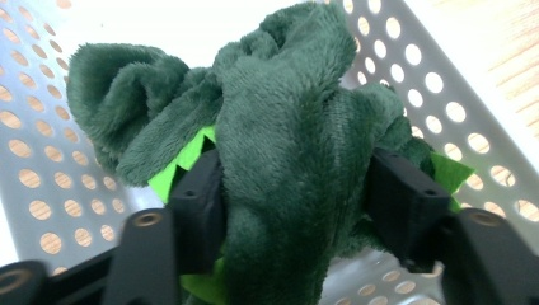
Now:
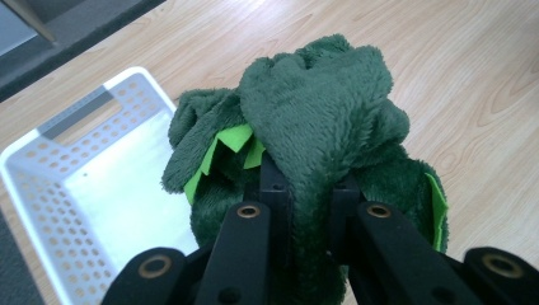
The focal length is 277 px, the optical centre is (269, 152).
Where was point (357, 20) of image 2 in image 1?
out of view
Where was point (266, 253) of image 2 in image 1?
on the gripper
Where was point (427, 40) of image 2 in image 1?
out of view
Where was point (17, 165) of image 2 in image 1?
out of view
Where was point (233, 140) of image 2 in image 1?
moved
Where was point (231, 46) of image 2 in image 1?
out of view
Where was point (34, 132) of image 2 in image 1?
out of view
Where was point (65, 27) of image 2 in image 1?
out of view
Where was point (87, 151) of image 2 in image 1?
out of view
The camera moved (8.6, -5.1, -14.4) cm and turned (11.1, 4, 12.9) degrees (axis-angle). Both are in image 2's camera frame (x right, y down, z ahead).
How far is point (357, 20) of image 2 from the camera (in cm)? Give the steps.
In image 1: out of view, so can't triangulate
Depth by eye ≈ 40.7 cm
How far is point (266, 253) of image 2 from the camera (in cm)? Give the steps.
In image 1: it moves with the camera, so can't triangulate
Depth by eye ≈ 5.7 cm
